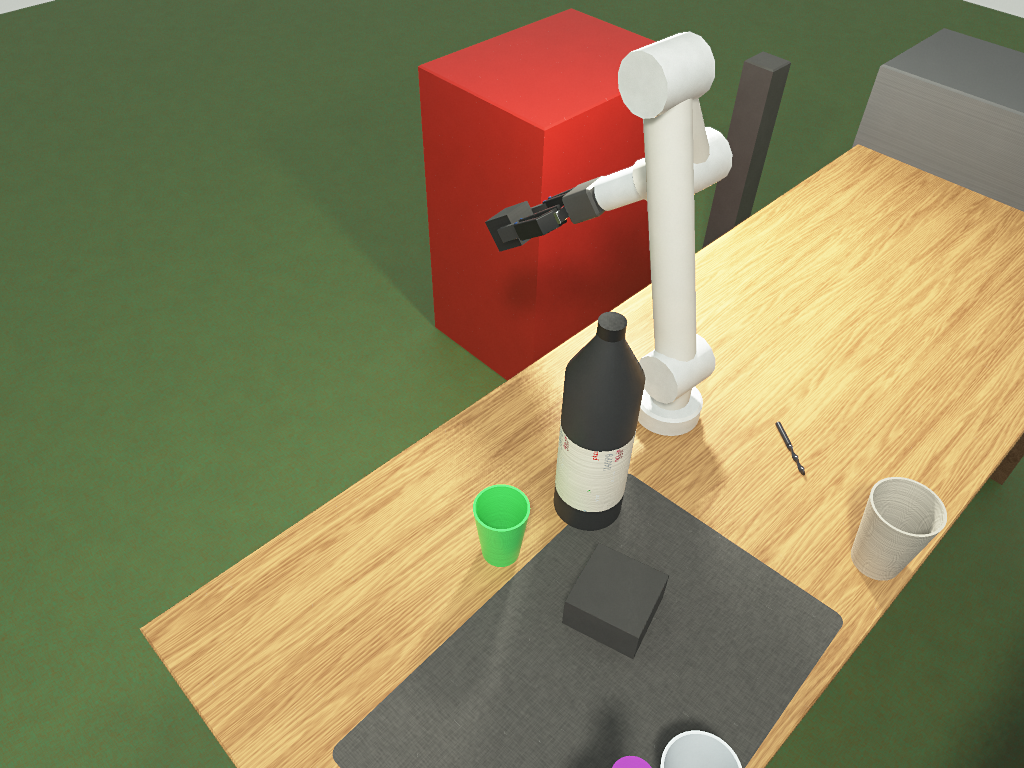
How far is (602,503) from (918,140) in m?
1.15

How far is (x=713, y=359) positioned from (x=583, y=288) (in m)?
1.04

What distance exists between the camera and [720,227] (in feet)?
7.93

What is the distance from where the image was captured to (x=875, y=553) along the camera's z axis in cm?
94.5

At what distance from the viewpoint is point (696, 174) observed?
0.99 metres

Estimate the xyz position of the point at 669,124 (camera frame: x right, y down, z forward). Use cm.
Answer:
(17.3, -28.5, 88.8)

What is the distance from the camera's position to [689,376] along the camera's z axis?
3.499ft

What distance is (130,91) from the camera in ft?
11.35

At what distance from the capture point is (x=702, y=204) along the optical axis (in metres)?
2.92

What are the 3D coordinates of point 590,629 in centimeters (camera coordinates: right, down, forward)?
(8.8, 27.5, 90.7)

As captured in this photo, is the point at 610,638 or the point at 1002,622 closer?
the point at 610,638

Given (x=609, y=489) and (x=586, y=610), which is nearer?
(x=586, y=610)

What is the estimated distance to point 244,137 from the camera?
320.3 cm

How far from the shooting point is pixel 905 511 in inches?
38.19

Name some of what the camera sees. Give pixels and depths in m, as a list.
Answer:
- bottle (598, 427): 0.883 m
- cup (905, 512): 0.971 m

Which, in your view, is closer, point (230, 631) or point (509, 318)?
point (230, 631)

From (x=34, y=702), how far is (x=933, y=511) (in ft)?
5.46

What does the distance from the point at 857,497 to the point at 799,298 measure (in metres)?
0.41
